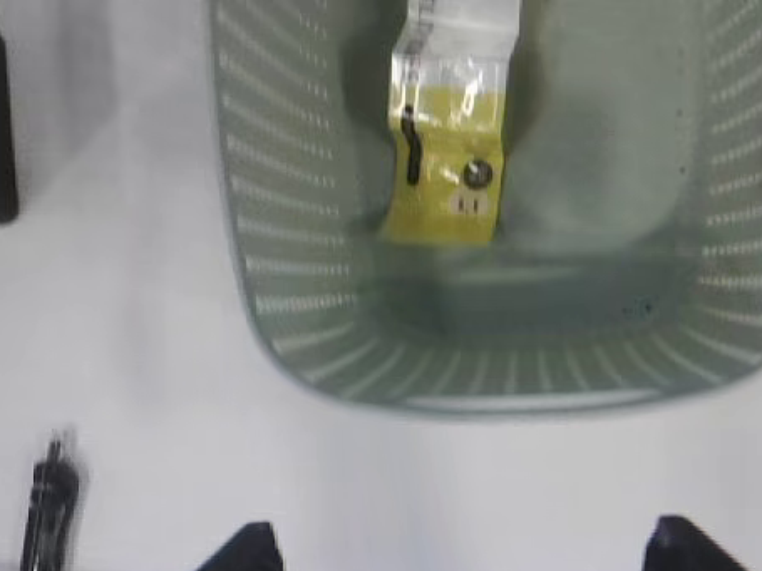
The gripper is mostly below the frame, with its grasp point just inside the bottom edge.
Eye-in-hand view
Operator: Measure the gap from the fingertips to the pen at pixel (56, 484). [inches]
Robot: 9.4
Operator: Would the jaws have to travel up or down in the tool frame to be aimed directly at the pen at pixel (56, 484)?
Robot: down
